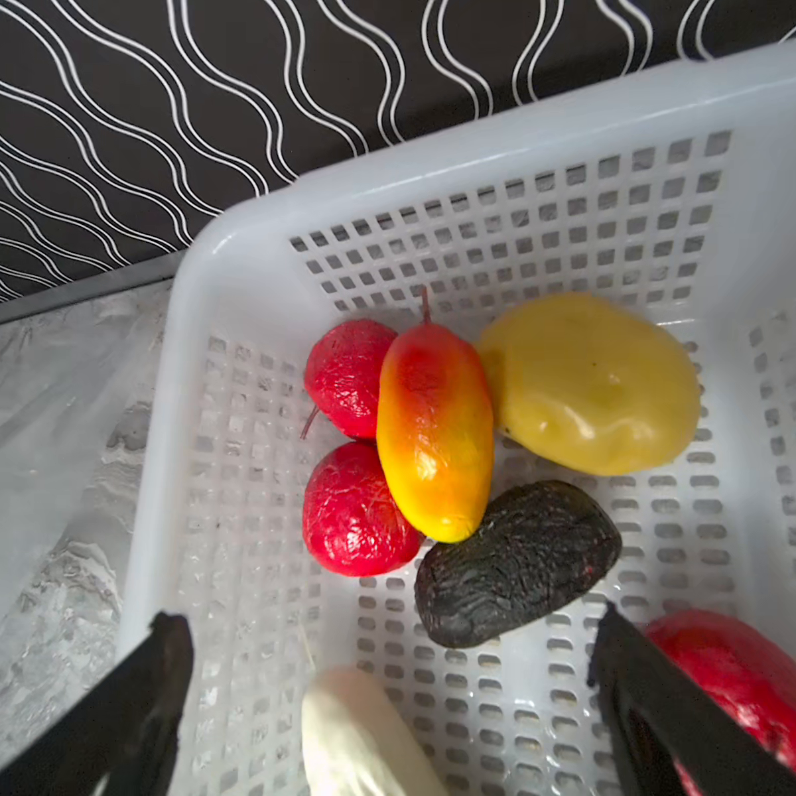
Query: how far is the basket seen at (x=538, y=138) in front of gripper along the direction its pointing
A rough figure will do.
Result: ~11 centimeters.
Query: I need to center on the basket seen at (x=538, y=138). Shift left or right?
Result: Right.
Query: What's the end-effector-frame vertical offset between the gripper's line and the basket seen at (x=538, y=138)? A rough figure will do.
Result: Up by 9 centimeters.
